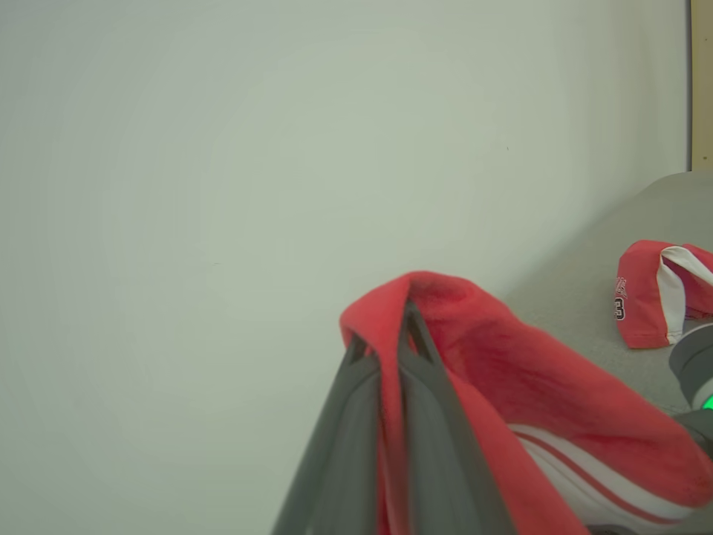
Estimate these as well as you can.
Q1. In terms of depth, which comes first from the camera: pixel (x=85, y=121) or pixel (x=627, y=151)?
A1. pixel (x=85, y=121)

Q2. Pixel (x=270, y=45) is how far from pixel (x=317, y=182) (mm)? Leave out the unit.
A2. 187

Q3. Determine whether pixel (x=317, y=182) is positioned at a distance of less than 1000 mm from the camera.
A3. yes

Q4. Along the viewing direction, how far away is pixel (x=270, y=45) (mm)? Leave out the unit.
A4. 477

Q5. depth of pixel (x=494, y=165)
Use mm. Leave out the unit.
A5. 748

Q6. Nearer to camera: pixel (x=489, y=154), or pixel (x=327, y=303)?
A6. pixel (x=327, y=303)

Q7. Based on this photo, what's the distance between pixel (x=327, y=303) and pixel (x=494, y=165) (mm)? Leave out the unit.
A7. 466

